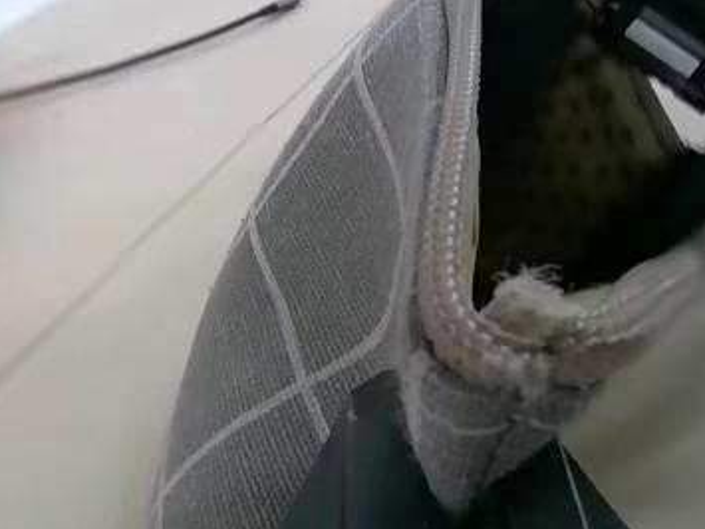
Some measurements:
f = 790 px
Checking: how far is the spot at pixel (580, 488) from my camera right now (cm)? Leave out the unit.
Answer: 6.7
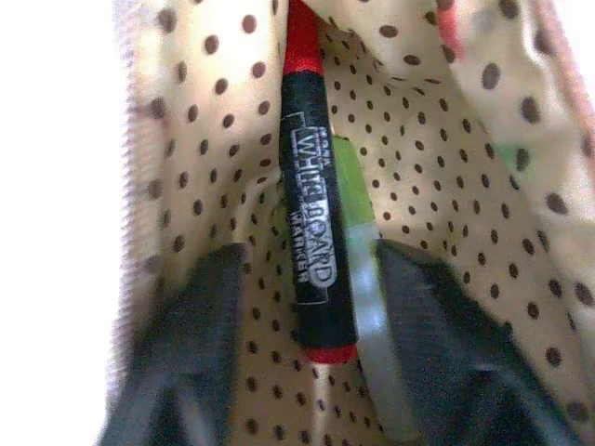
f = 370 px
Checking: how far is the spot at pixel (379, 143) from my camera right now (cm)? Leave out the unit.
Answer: 14.3
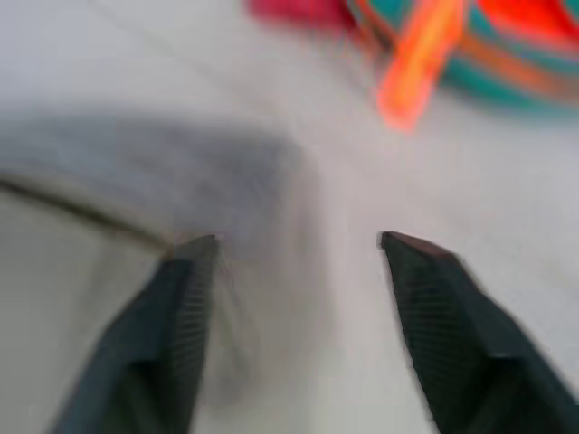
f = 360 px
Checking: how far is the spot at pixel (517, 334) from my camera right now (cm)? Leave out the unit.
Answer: 6.0
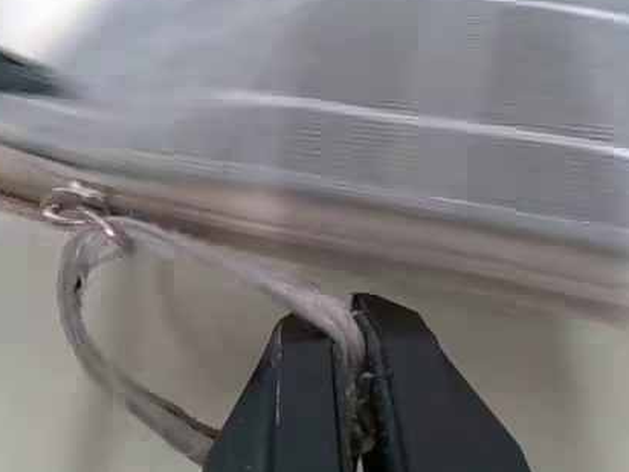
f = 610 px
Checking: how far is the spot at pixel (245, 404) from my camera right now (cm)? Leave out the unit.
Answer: 7.0
